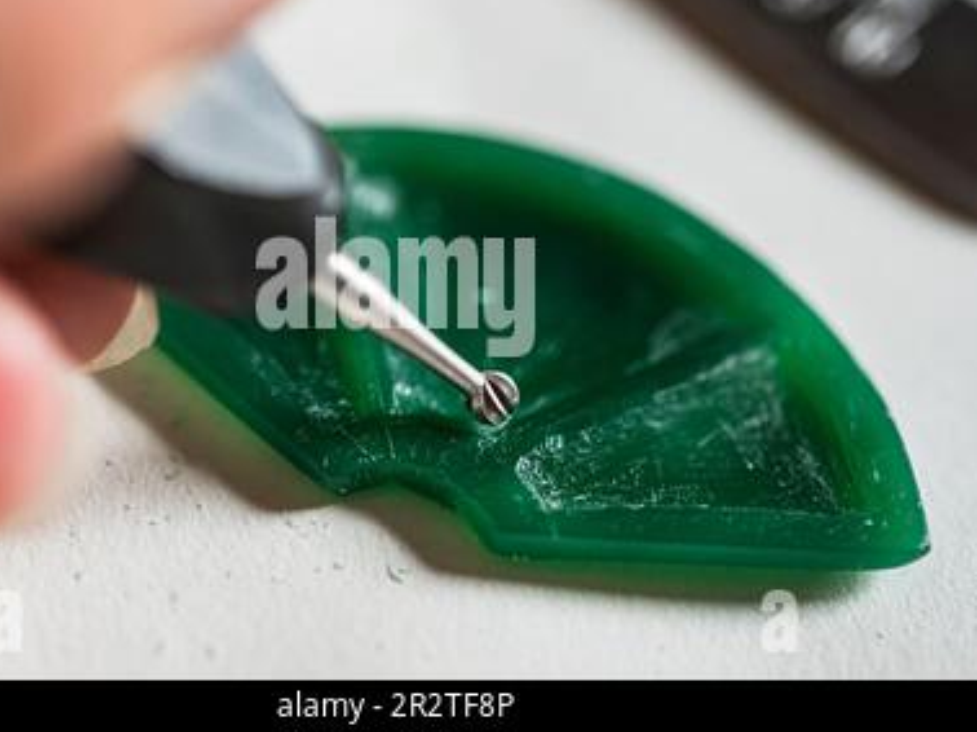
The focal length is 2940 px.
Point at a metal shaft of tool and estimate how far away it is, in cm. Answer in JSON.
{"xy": [409, 334], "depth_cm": 18.8}
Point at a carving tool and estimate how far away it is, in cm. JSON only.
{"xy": [244, 203], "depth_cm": 16.4}
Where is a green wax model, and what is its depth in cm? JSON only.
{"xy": [600, 378], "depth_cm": 20.2}
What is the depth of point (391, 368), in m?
0.20
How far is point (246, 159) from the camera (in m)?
0.16
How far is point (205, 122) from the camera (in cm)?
16.3
